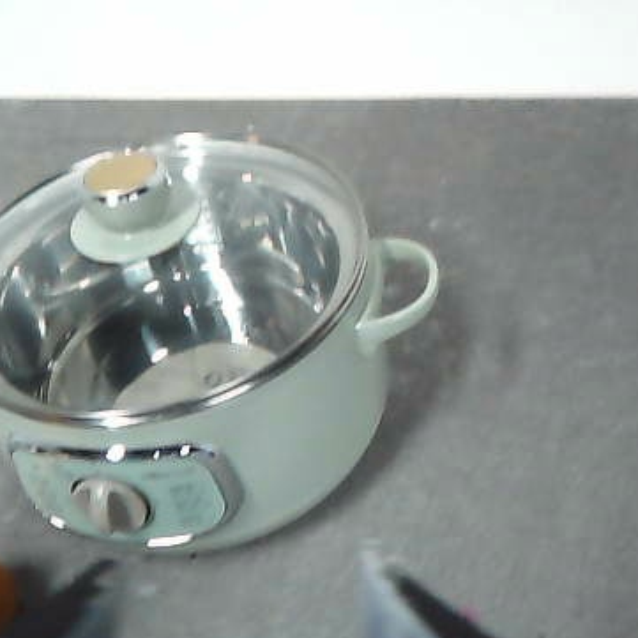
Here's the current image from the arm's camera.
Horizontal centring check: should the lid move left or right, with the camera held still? right
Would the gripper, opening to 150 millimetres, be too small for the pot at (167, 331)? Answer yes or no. yes
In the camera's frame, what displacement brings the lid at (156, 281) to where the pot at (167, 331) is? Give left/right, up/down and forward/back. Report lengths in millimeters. 4 millimetres right; 31 millimetres down; 24 millimetres forward
